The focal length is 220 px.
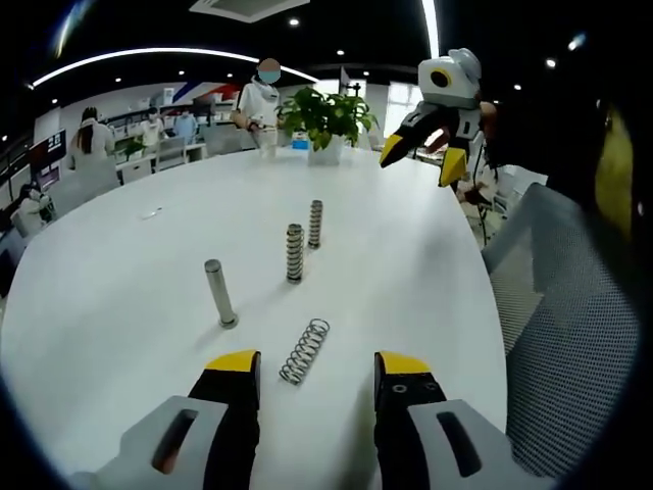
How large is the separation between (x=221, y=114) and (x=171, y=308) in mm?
5329

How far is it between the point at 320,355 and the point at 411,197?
49.2 cm

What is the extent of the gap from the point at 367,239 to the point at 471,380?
0.223 metres

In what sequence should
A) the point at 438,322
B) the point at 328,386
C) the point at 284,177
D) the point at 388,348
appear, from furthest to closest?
1. the point at 284,177
2. the point at 438,322
3. the point at 388,348
4. the point at 328,386

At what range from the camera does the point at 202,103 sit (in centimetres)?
261.4

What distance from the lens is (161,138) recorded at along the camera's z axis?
2842 millimetres

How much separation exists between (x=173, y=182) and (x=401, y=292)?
713 mm

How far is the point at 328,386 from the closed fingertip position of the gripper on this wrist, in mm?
30

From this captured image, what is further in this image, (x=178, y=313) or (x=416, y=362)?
(x=178, y=313)

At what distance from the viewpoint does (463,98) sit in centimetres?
16.4

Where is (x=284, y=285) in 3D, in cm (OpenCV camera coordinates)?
(-3.6, 3.1, 20.6)

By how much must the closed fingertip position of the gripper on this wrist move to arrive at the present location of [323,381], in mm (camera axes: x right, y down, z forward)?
(-2, 26, 11)

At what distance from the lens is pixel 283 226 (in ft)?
1.028

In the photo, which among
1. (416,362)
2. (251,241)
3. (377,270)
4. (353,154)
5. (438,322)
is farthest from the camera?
(353,154)

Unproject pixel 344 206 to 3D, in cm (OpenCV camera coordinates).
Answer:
(4.4, -9.0, 40.4)

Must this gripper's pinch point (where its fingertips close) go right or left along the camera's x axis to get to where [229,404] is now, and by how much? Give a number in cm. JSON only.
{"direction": "left", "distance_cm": 3.5}

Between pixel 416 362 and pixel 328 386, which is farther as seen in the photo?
pixel 328 386

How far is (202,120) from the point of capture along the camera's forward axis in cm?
332.2

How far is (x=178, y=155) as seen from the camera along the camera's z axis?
85.54 inches

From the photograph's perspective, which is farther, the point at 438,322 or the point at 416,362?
the point at 438,322

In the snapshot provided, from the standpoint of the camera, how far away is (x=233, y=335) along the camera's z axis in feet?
0.492

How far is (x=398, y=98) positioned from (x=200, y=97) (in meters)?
4.098

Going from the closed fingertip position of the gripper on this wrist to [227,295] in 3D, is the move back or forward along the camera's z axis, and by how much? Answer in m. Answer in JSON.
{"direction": "forward", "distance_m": 0.028}

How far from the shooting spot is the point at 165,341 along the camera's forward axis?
13.1 cm

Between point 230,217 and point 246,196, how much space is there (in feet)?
0.373

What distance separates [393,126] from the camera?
13.243ft

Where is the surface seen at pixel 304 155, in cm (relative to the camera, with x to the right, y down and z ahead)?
(-8.7, -51.2, 104.5)
